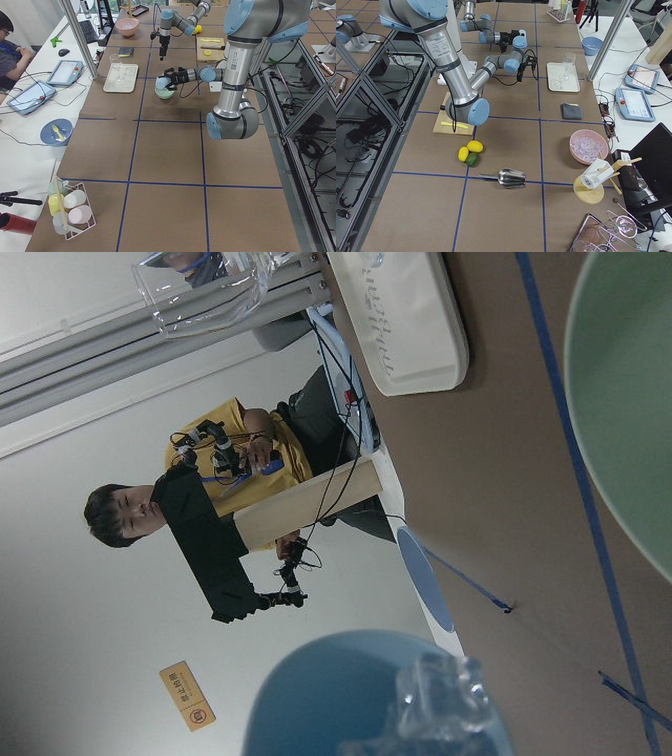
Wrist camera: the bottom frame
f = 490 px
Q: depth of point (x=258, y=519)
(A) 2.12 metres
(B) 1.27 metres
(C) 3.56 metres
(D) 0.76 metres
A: B
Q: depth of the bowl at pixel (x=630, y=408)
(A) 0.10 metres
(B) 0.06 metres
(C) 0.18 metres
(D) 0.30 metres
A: C
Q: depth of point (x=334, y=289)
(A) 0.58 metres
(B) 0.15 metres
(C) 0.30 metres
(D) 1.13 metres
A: A
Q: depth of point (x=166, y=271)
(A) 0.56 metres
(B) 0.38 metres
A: B
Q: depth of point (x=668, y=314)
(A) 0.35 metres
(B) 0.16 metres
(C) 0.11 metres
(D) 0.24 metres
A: B
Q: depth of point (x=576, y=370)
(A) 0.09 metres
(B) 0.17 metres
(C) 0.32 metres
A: B
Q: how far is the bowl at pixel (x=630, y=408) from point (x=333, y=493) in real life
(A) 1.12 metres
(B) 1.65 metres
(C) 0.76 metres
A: A
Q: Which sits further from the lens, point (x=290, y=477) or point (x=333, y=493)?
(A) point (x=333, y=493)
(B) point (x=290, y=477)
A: B
